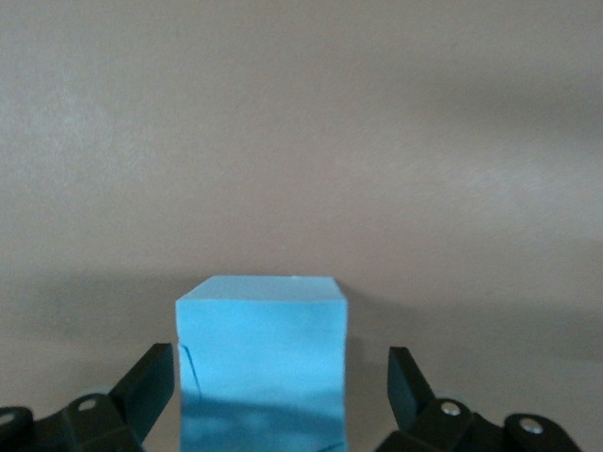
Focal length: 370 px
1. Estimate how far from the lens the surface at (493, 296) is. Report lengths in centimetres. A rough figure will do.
18 cm
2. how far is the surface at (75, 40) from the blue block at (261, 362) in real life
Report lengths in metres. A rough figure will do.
0.17 m
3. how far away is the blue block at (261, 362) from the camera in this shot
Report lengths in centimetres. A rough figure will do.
13 cm
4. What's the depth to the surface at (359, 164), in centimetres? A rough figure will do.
18 cm
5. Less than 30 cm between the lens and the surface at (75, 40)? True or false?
true
